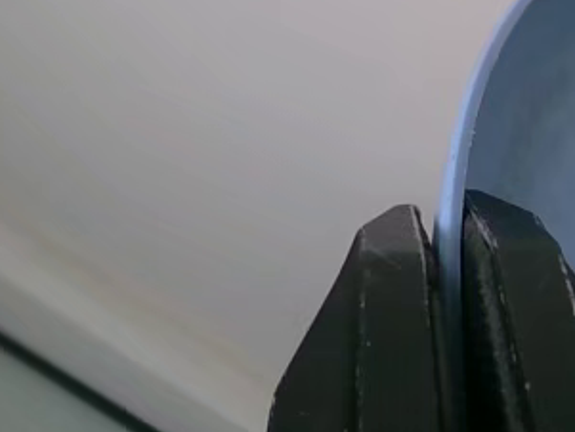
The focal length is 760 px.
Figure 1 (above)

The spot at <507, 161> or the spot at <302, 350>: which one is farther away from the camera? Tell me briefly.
That would be the spot at <507, 161>.
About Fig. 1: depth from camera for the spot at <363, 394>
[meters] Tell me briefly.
Close to 0.065 meters.
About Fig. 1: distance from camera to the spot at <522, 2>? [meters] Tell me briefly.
The spot at <522, 2> sits about 0.111 meters away.
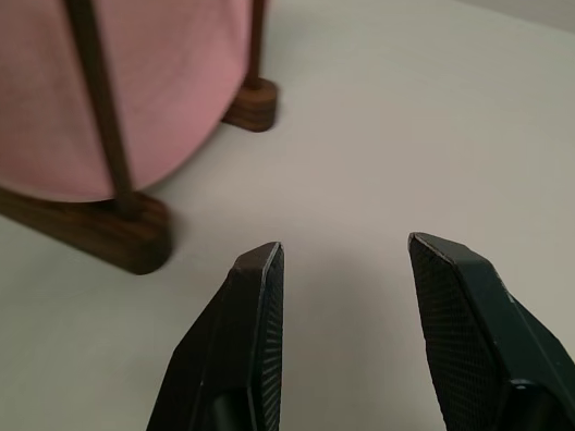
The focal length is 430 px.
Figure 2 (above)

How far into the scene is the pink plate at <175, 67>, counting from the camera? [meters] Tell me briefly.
It's about 0.187 meters away.
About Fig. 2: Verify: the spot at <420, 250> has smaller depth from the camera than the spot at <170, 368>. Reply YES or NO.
NO
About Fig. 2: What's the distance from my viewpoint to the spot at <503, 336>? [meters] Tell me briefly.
Looks like 0.061 meters.
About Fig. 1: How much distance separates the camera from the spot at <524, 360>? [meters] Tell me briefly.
About 0.064 meters from the camera.
